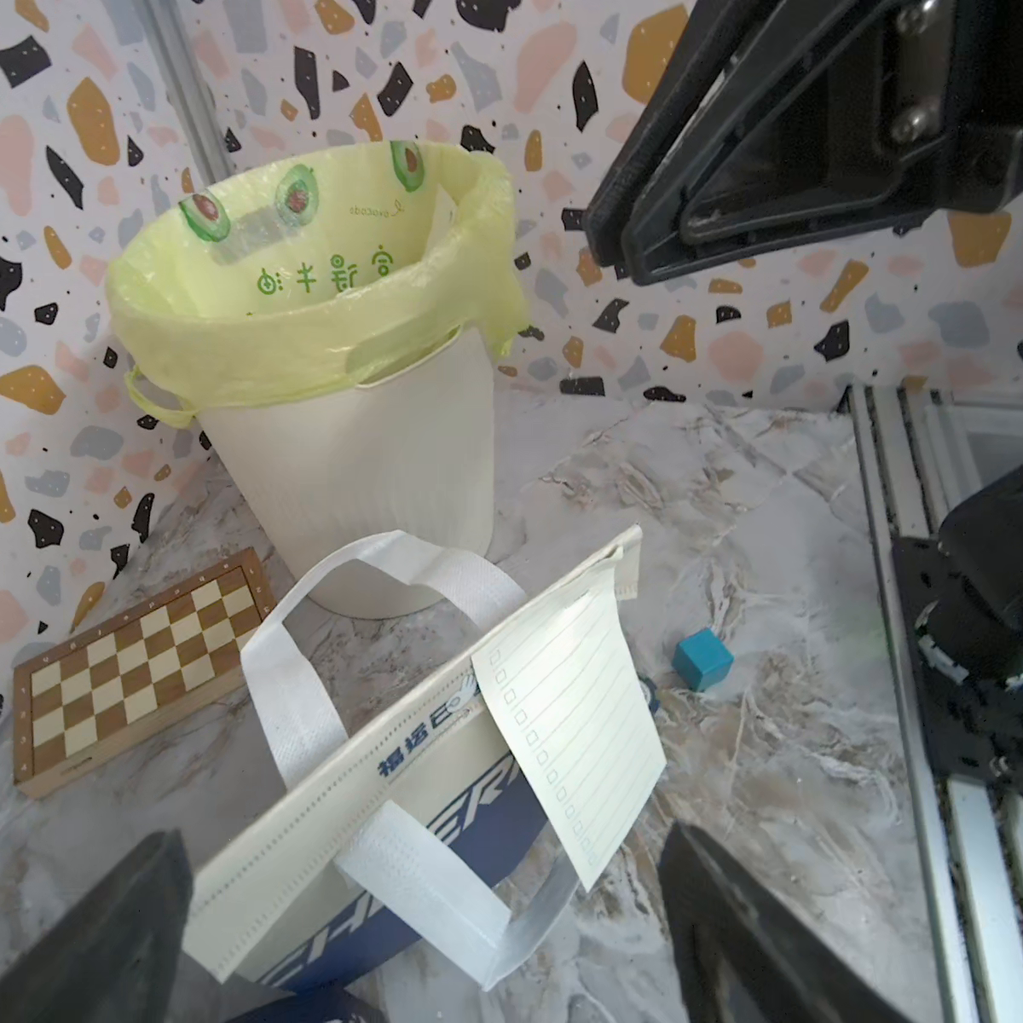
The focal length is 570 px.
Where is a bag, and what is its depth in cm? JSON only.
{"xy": [337, 879], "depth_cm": 20.1}
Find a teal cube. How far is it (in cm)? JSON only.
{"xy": [701, 662], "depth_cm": 43.6}
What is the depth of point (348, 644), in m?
0.521
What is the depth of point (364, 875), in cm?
18.6
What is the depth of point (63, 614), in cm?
60.5
